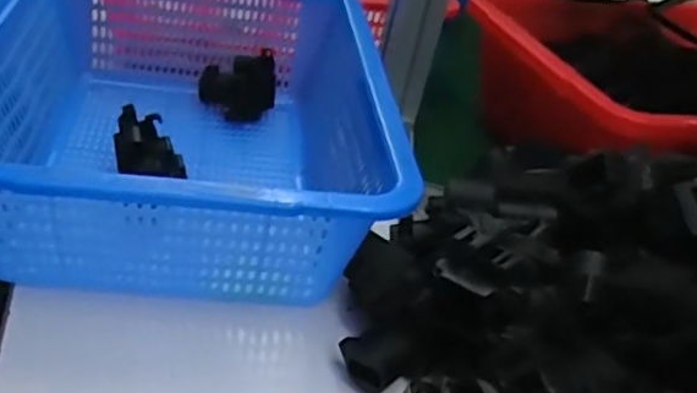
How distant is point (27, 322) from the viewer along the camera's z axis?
423mm

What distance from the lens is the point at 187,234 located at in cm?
41.2

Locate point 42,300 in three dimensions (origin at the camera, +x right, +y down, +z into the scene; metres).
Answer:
(-0.201, 0.068, 0.439)

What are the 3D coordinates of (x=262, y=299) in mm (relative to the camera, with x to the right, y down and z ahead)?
(-58, 69, 466)

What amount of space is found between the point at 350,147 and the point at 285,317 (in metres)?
0.16

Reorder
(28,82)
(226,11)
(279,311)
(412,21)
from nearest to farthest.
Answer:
(279,311)
(28,82)
(412,21)
(226,11)

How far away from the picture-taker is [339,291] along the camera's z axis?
1.582ft

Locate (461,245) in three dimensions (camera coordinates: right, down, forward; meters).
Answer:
(0.065, 0.029, 0.417)

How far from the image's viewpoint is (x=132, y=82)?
711mm

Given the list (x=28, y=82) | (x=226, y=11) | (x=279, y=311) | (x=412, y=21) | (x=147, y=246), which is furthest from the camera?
(x=226, y=11)

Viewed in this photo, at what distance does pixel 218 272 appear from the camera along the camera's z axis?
1.452ft

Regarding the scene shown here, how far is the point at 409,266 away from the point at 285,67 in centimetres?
32.3

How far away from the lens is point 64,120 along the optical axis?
63.9 cm

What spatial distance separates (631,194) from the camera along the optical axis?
446 millimetres

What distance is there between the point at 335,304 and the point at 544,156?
18.4cm

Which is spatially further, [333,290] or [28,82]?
[28,82]

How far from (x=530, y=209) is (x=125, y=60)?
0.44 meters

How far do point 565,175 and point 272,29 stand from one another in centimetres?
36.1

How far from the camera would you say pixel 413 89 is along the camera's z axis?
657 mm

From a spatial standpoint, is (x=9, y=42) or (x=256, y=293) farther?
(x=9, y=42)

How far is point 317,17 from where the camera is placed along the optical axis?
70.3 centimetres

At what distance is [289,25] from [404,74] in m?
0.14

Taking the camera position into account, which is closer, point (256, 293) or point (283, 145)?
point (256, 293)
